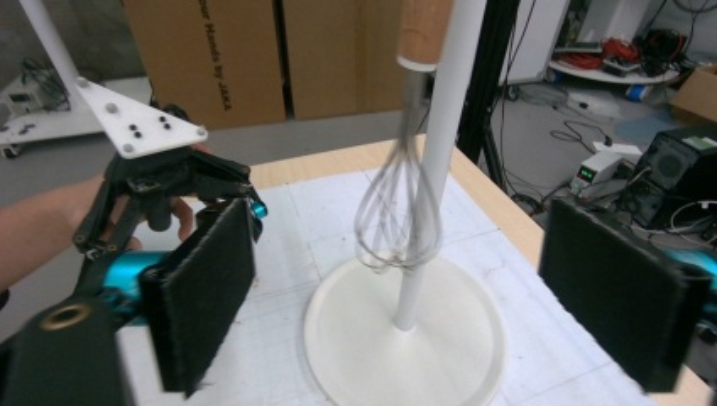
(1) Which would the camera see as farther away: the spot at pixel (154, 180) or the spot at pixel (318, 21)?
Solution: spot at pixel (318, 21)
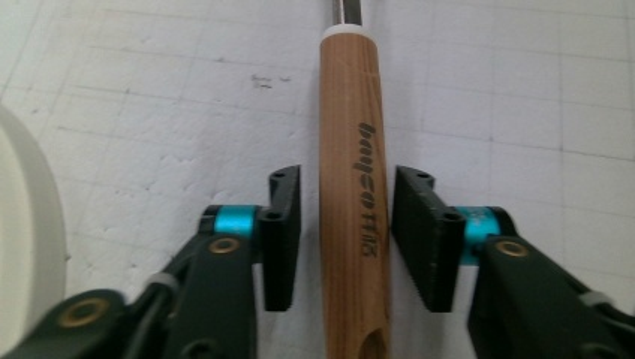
(2) Which would the camera see as farther away: the spot at pixel (309, 325) or the spot at pixel (201, 99)?
Solution: spot at pixel (201, 99)
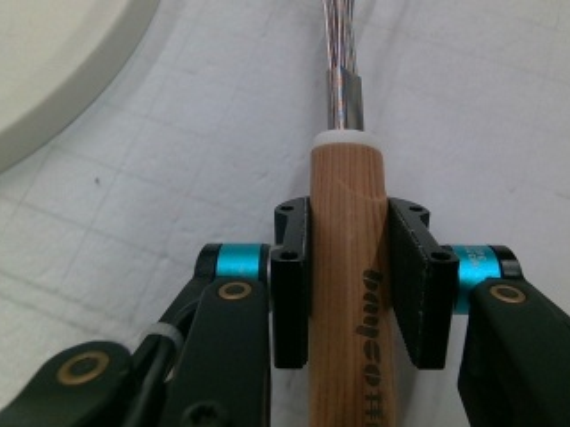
(3) Which would the camera see as farther away: the spot at pixel (230, 248) or the spot at pixel (22, 175)?
Solution: spot at pixel (22, 175)
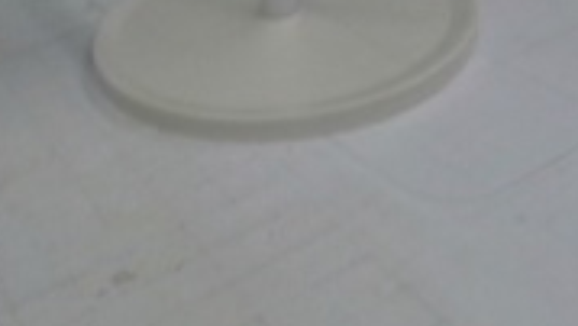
(4) Which would the camera see as farther away: the spot at pixel (569, 143) or the spot at pixel (82, 27)?
Solution: spot at pixel (82, 27)
